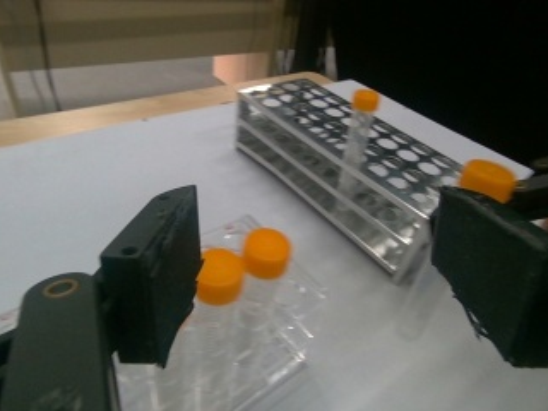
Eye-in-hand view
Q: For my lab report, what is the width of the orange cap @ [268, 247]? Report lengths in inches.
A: Around 0.8 inches across.
